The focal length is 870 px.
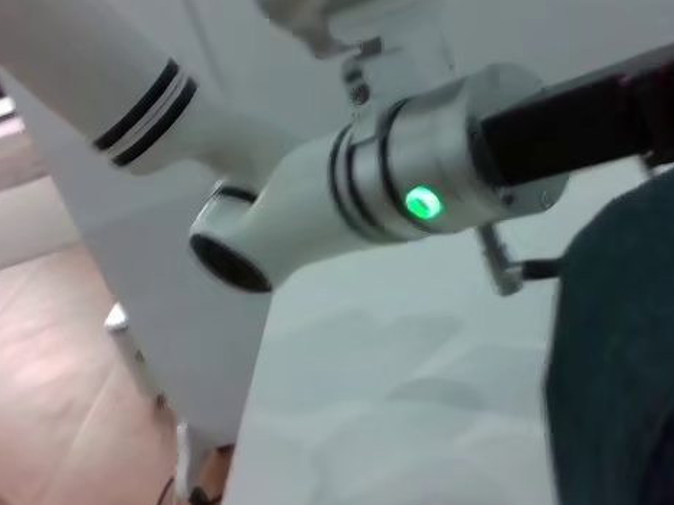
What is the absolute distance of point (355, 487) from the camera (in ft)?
1.400

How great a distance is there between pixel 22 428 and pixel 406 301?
1.825 meters

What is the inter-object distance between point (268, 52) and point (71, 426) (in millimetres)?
1167

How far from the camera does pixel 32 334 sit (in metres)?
2.721

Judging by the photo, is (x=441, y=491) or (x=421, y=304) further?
(x=421, y=304)

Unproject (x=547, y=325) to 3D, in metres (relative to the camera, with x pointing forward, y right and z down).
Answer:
(0.518, 0.127, 0.044)

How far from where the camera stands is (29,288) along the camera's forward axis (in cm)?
311.7

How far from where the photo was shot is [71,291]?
295.4 centimetres

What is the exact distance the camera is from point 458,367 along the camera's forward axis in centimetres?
50.1

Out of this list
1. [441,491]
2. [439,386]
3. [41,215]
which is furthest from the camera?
[41,215]

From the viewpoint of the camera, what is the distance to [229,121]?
1.372 feet

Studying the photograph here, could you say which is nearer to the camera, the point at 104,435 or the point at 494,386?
the point at 494,386

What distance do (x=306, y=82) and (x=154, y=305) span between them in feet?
1.727

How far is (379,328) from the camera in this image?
574 millimetres

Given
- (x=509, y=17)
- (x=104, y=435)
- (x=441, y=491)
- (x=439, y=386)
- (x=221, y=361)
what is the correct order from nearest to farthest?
(x=441, y=491) < (x=439, y=386) < (x=509, y=17) < (x=221, y=361) < (x=104, y=435)

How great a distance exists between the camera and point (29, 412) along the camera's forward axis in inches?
88.32

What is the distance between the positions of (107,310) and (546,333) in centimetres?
237.1

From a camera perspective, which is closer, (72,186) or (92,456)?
(72,186)

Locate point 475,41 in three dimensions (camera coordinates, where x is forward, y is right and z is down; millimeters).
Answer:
(1291, 205, -312)

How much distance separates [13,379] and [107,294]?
47.0 centimetres

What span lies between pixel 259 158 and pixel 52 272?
9.669 ft

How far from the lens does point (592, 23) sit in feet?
4.116

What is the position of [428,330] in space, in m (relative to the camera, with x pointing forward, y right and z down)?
(0.553, 0.058, 0.050)
